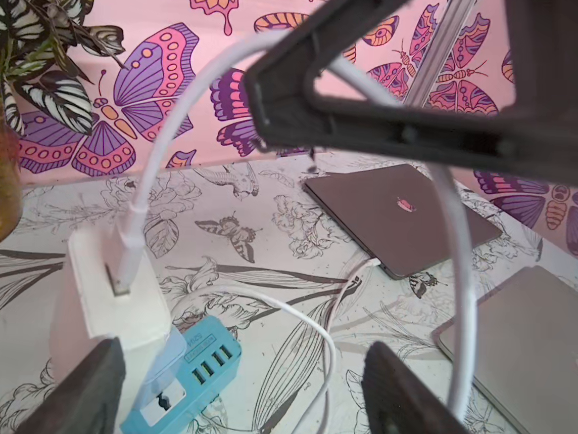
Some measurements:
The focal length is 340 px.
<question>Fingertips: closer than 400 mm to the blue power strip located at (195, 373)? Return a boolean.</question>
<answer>true</answer>
